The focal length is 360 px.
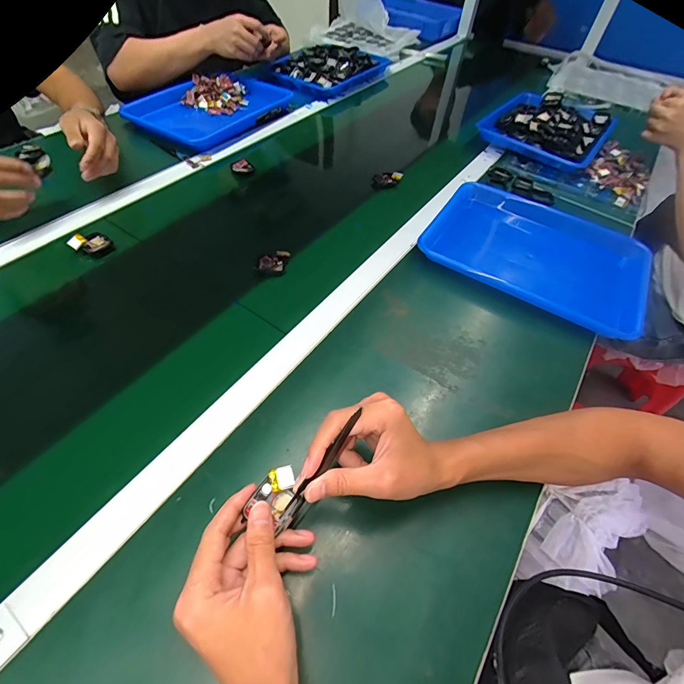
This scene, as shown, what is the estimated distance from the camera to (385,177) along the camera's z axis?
0.706 meters

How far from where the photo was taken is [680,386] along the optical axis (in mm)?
897

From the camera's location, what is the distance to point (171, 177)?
2.220ft

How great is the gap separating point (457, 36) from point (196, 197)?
1.222m

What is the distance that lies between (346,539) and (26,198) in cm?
63.9

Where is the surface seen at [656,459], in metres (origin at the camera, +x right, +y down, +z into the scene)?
(0.295, 0.110, 0.341)

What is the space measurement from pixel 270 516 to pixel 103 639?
0.161m

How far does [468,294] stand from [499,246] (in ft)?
0.391

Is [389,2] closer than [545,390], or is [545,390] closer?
[545,390]

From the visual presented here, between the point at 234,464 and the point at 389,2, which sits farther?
the point at 389,2

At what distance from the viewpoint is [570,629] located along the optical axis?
386 mm

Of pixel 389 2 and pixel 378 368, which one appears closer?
pixel 378 368

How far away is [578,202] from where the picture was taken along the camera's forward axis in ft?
2.350

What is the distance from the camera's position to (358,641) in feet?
0.975

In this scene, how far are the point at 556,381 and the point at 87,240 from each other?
0.699 m

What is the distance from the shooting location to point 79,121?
1.913ft

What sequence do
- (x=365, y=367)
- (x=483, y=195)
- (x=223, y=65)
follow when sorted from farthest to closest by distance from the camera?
(x=223, y=65), (x=483, y=195), (x=365, y=367)

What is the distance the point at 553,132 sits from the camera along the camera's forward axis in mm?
758

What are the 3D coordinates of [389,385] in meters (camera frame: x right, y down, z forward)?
(0.056, 0.053, 0.436)

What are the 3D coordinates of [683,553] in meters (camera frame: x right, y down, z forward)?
(0.892, 0.553, 0.949)

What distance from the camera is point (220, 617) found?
0.237m

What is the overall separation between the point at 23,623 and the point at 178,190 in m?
0.651

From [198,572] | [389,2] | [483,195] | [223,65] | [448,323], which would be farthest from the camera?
[389,2]
